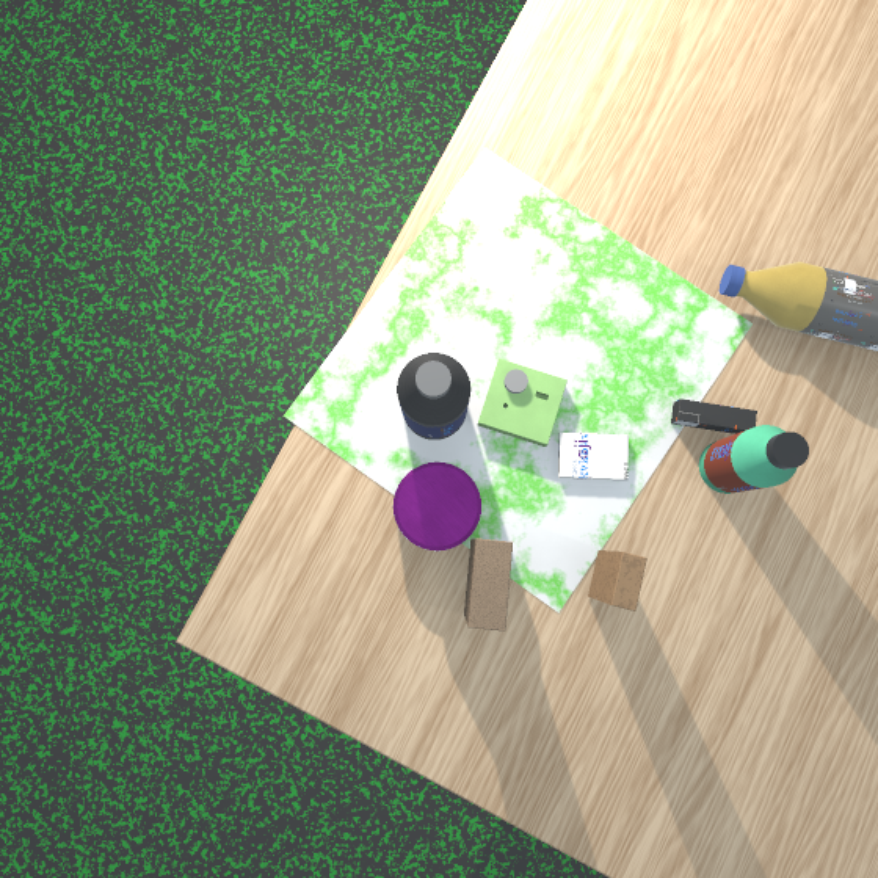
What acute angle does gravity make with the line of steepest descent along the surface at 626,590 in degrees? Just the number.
90
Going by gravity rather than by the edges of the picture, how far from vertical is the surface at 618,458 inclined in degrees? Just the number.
90
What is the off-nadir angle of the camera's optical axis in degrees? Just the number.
8
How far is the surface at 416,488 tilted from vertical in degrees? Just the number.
90
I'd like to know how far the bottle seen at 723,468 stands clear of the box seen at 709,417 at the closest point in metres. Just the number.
0.007
